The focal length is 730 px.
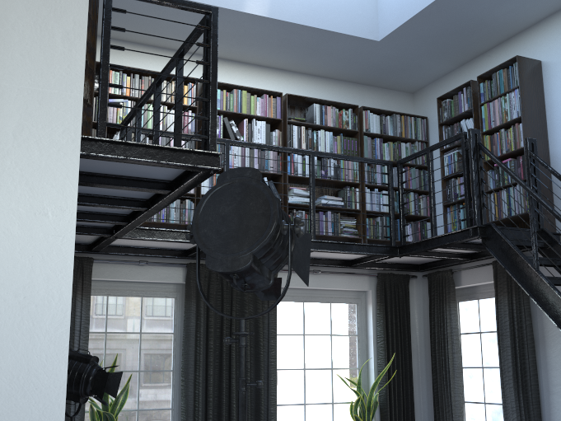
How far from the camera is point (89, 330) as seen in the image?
21.1 ft

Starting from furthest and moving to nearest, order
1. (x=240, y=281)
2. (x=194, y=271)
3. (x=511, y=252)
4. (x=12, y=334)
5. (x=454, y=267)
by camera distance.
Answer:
(x=454, y=267), (x=194, y=271), (x=511, y=252), (x=240, y=281), (x=12, y=334)

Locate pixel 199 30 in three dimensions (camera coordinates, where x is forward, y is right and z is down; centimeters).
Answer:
(419, -46, -103)

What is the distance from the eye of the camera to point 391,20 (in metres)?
6.94

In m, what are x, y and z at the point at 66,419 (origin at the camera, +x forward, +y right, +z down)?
(6.11, -1.77, 1.73)

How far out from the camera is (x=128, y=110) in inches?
265

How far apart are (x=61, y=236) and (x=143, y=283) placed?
498 centimetres

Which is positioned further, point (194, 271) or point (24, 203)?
point (194, 271)

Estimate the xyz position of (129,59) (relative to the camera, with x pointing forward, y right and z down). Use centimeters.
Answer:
(710, -146, -146)

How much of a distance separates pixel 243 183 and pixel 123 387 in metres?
4.26

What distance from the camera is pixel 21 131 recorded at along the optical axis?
1.99m

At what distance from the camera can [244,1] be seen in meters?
6.55

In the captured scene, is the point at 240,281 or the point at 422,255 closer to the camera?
the point at 240,281

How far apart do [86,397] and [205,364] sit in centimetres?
138

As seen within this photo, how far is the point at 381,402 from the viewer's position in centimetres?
748

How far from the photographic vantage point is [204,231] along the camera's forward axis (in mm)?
2435

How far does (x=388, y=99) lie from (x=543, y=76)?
6.84ft

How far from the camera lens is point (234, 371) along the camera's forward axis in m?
6.81

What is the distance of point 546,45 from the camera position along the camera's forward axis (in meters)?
6.61

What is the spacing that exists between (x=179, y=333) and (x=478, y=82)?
3.73 meters

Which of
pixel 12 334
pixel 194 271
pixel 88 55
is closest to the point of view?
pixel 12 334

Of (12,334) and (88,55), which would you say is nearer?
(12,334)

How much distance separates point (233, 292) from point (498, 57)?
3.49 meters
